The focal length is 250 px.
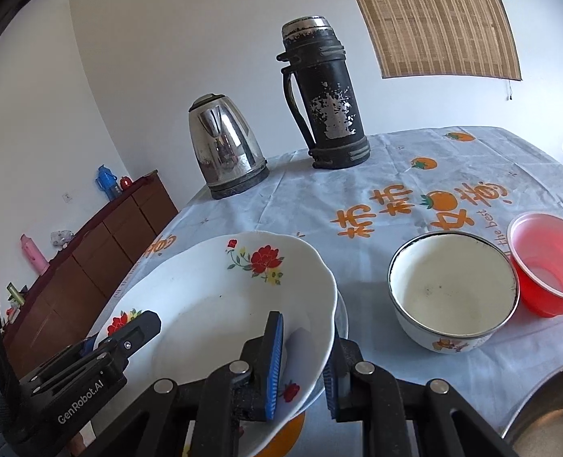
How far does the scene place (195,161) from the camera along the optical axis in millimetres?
2106

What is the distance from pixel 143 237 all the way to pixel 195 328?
7.320 feet

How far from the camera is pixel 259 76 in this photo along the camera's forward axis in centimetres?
155.9

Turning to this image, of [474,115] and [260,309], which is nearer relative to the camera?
[260,309]

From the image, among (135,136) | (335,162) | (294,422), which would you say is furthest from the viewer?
(135,136)

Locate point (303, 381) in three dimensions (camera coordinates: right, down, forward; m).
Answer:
(0.008, 0.057, 0.081)

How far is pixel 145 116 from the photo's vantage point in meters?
1.925

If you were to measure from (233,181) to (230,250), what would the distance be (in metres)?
0.407

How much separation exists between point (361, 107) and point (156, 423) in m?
1.856

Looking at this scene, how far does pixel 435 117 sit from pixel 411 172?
1512mm

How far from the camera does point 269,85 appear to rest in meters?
1.589

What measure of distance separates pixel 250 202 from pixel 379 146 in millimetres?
340

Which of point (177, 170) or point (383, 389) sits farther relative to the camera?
point (177, 170)

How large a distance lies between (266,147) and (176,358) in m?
1.893

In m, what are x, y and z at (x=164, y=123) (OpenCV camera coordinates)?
(-1.068, -0.973, 1.939)

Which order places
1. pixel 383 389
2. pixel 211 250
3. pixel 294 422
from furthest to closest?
1. pixel 211 250
2. pixel 294 422
3. pixel 383 389

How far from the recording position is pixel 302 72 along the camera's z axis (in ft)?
1.357

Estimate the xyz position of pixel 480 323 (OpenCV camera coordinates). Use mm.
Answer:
(164, 73, 144)

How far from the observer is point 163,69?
162.1 centimetres

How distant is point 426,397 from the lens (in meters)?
0.053

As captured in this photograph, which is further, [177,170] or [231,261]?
[177,170]

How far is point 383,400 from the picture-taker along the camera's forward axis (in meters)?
0.054

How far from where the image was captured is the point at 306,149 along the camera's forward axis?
699 millimetres
